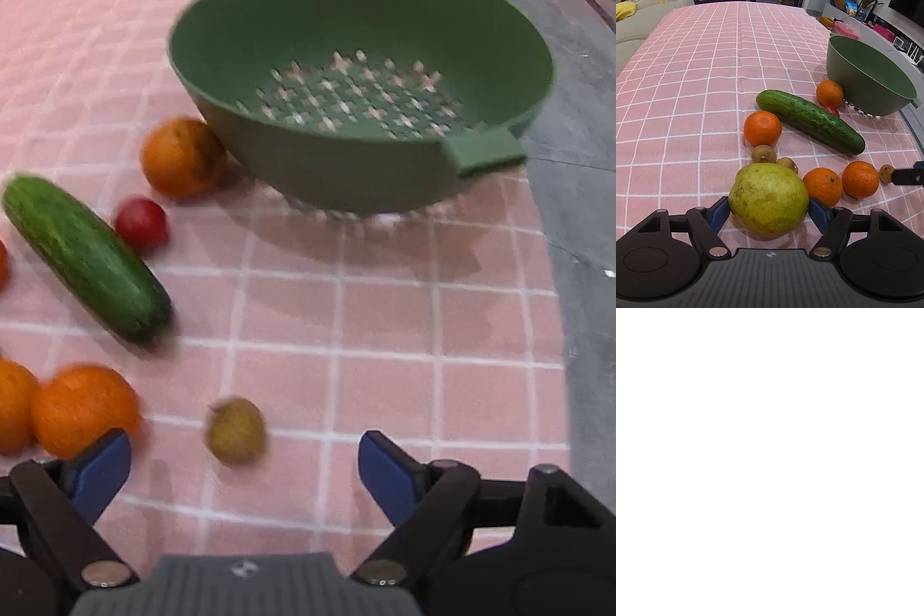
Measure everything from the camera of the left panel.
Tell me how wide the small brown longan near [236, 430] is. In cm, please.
2.5 centimetres
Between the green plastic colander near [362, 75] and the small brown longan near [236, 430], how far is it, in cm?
25.5 centimetres
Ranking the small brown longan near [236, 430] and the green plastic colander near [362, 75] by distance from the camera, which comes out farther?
The green plastic colander
